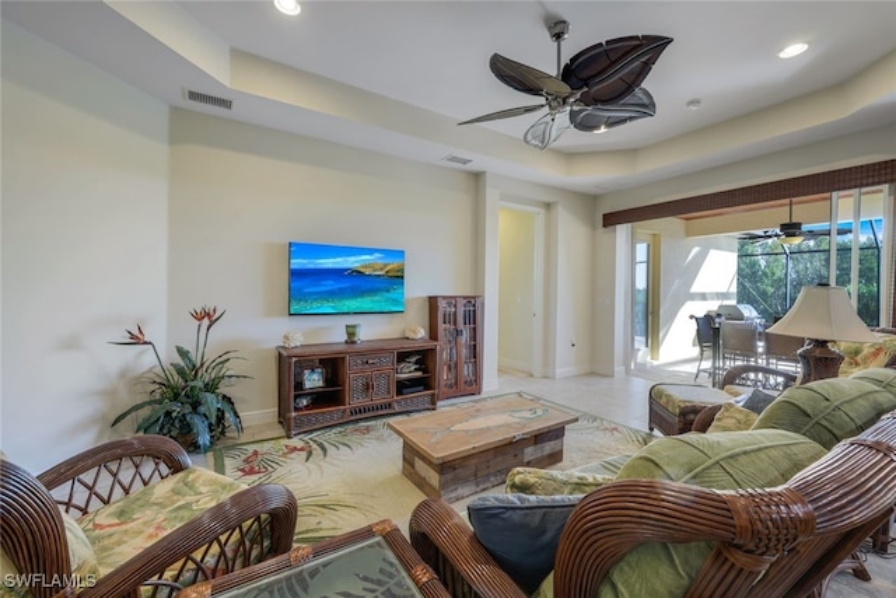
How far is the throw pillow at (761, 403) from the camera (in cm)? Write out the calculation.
Endpoints: (741, 405), (777, 393)
Real size: about 21.2 cm
Apparent size = sqrt((777 - 741)^2 + (405 - 393)^2) = 38 px
Focal length: about 370 px
Depth = focal length * real size / apparent size = 370 * 21.2 / 38 = 206.4 cm
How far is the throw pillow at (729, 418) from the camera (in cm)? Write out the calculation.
Endpoints: (712, 420), (758, 417)
Real size: about 20.6 cm
Apparent size = sqrt((758 - 712)^2 + (420 - 417)^2) = 46 px
Depth = focal length * real size / apparent size = 370 * 20.6 / 46 = 165.7 cm
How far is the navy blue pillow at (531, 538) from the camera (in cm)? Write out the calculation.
Endpoints: (467, 506), (575, 506)
Real size: about 25.2 cm
Apparent size = 575 - 467 = 108 px
Depth = focal length * real size / apparent size = 370 * 25.2 / 108 = 86.3 cm
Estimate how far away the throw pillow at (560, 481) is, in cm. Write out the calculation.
Endpoints: (508, 474), (614, 480)
Real size: about 28.3 cm
Apparent size = sqrt((614 - 508)^2 + (480 - 474)^2) = 106 px
Depth = focal length * real size / apparent size = 370 * 28.3 / 106 = 98.8 cm
